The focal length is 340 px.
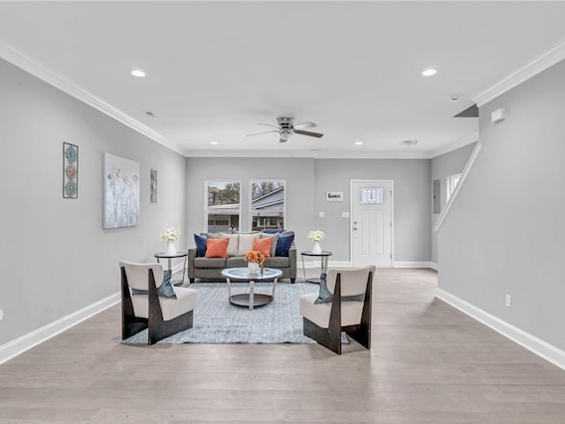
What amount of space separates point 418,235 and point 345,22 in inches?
255

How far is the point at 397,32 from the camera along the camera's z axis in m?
2.63

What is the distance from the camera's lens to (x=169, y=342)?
10.9 feet

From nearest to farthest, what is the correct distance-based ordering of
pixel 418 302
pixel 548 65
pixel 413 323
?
pixel 548 65, pixel 413 323, pixel 418 302

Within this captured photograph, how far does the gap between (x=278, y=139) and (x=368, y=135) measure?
172 cm

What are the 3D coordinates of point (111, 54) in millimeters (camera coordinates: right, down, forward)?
(-1498, -1385, 3018)

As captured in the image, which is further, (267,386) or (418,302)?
(418,302)

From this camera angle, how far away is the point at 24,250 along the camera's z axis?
3.13m

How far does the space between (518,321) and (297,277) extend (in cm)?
397

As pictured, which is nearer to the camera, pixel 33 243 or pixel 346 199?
pixel 33 243

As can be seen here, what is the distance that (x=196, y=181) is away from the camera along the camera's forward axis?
8045 millimetres

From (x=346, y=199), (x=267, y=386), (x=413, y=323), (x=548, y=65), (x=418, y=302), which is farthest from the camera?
(x=346, y=199)

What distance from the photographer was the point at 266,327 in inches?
148

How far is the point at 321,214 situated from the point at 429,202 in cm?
254

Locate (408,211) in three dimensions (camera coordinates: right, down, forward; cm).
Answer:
(296, -1, 805)

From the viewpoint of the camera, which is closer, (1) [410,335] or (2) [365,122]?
(1) [410,335]

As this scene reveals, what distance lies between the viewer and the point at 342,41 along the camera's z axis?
277cm

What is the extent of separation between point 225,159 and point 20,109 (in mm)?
5064

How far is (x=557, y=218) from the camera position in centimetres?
294

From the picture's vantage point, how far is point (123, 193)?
490 cm

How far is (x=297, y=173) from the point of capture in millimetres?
7960

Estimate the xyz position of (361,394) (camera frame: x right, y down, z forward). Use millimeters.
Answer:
(559, 1290, 2422)

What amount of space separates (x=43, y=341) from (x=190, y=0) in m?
3.33
